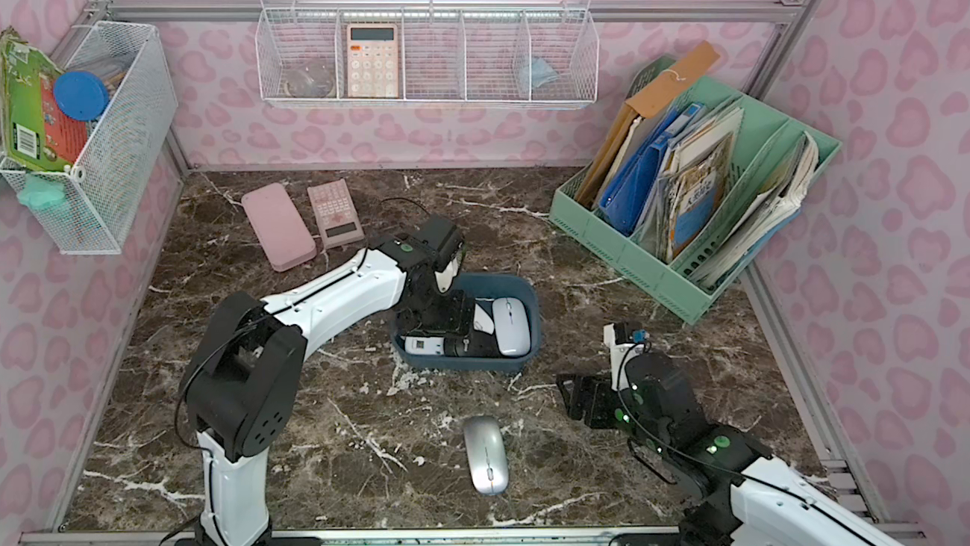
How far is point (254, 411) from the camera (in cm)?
48.9
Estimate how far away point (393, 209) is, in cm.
115.9
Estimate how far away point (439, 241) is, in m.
0.746
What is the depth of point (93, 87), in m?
0.759
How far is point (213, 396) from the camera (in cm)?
51.1
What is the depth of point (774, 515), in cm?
53.9
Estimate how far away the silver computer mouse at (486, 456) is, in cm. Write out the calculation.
Edges: (481, 415), (491, 496)
True size ≈ 11.7 cm
Apparent size = √((491 − 481)² + (496 − 415)²) = 82 px
Focal length ≈ 560 px
Distance from the camera = focal length × true size ÷ apparent size = 560 × 11.7 ÷ 82 = 79.9 cm
